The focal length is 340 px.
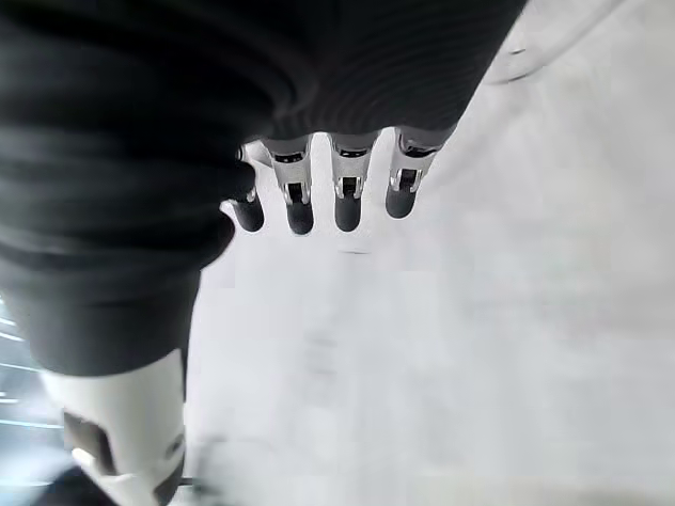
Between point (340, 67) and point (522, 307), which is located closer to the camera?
point (340, 67)

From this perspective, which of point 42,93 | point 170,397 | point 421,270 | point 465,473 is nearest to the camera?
point 42,93

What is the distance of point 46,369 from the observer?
56 millimetres

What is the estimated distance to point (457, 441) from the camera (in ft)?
1.680

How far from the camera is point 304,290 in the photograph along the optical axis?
772mm

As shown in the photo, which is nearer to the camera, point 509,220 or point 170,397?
point 170,397

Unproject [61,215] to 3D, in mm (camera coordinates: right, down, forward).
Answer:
(-39, -5, 46)

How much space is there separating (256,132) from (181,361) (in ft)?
0.161

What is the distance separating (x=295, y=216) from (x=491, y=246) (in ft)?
1.526

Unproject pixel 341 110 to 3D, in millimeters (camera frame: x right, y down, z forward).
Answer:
(1, -34, 83)

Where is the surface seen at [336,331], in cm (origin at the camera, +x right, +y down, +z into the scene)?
(-0.2, 16.5, 69.4)

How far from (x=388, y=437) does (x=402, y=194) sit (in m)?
0.537

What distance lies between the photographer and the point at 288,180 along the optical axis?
0.176m

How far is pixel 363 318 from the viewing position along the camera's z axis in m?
0.667

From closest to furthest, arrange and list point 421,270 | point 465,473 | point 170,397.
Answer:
point 170,397
point 465,473
point 421,270

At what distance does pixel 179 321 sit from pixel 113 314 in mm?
12

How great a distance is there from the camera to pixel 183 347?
66 millimetres

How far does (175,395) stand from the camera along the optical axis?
2.70 inches

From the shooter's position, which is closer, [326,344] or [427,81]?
[427,81]

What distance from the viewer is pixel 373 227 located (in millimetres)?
717

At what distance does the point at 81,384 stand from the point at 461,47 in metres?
0.093

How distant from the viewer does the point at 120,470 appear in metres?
0.066

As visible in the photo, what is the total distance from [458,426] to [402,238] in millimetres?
340
